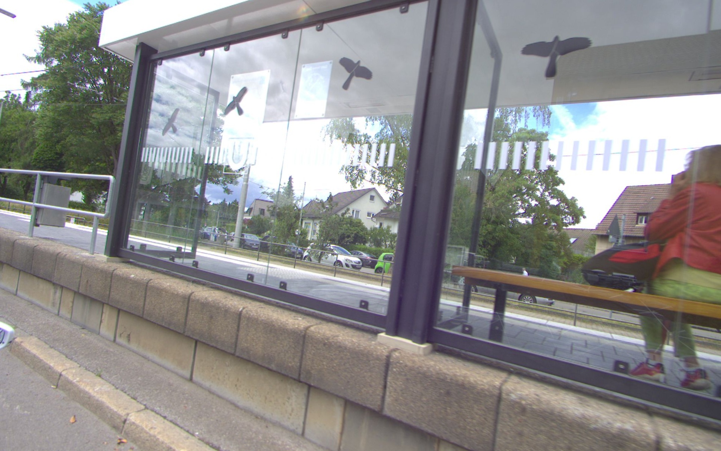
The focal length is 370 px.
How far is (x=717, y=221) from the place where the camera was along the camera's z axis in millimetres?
1825

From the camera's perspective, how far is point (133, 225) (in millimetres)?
3998

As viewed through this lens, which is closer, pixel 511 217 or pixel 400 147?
pixel 400 147

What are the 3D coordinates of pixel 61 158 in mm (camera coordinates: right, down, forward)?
(-28517, -7034, 35198)

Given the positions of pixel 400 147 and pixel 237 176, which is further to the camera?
pixel 237 176

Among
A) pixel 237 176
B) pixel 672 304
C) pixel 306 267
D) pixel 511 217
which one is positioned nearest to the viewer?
pixel 672 304

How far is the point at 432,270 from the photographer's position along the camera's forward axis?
7.06 feet

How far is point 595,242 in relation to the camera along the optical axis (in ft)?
154

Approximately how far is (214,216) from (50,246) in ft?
53.0

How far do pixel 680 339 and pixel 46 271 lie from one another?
19.1 ft

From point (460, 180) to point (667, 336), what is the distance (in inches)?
59.4

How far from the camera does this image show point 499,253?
117 feet

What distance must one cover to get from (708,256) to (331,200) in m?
17.4

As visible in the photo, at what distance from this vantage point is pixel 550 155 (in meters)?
1.97

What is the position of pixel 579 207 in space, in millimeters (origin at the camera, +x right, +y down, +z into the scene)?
(1102, -137, 1879)

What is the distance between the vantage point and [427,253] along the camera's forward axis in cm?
218

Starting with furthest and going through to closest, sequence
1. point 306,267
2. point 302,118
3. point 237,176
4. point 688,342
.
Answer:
point 306,267 → point 237,176 → point 302,118 → point 688,342

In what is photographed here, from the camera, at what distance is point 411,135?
2.19 metres

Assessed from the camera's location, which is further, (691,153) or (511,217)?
(511,217)

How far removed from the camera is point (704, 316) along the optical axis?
5.81 ft

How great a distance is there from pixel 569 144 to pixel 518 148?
0.81 feet

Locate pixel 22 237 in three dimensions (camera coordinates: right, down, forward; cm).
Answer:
(-512, 2, 559)

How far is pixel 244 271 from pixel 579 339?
27.7 ft
